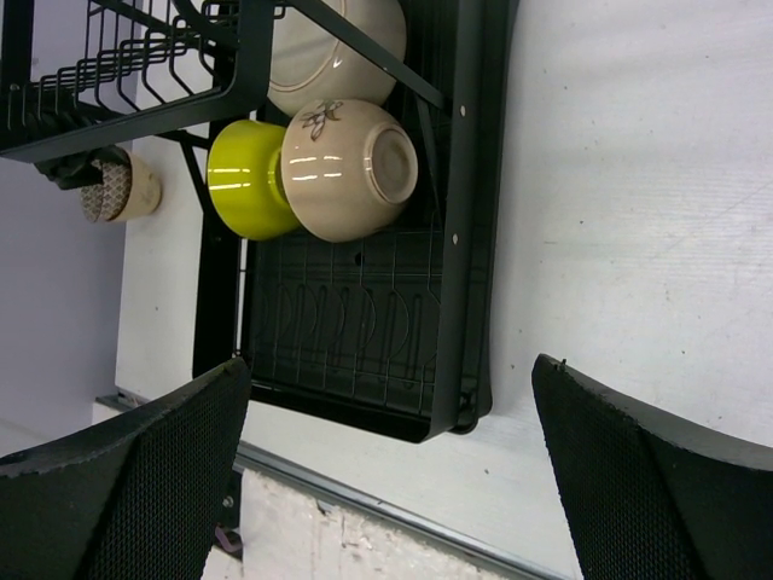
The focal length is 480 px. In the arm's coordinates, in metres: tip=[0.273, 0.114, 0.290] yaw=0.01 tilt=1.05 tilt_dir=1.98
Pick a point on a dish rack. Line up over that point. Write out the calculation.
Dish rack: pixel (364, 332)
Where the gripper would land: (592, 333)
Error right in the picture ≈ -0.206 m
Error up in the picture ≈ 0.000 m
Picture right, in the arm's axes = (cos(yaw), sin(yaw)) = (cos(0.01), sin(0.01)) = (1.000, 0.010)
Picture up, in the arm's axes = (-sin(yaw), cos(yaw)) = (-0.010, 1.000)
Move = error right × picture right + error up × picture up = -0.206 × (1.000, 0.010) + 0.000 × (-0.010, 1.000) = (-0.206, -0.002) m
New position = tip + move = (0.273, 0.114) + (-0.206, -0.002) = (0.067, 0.112) m
Distance to move = √((-0.206)² + (-0.002)²) = 0.206 m
Already lined up (within 0.02 m)? 0.206 ≥ 0.02, so no
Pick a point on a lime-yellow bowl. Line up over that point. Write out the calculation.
Lime-yellow bowl: pixel (243, 163)
Where the gripper would land: (592, 333)
Error right in the picture ≈ -0.242 m
Error up in the picture ≈ 0.143 m
Picture right, in the arm's axes = (cos(yaw), sin(yaw)) = (cos(0.01), sin(0.01)) = (1.000, 0.010)
Picture up, in the arm's axes = (-sin(yaw), cos(yaw)) = (-0.010, 1.000)
Move = error right × picture right + error up × picture up = -0.242 × (1.000, 0.010) + 0.143 × (-0.010, 1.000) = (-0.243, 0.141) m
New position = tip + move = (0.273, 0.114) + (-0.243, 0.141) = (0.030, 0.255) m
Distance to move = √((-0.243)² + 0.141²) = 0.281 m
Already lined up (within 0.02 m)? 0.281 ≥ 0.02, so no
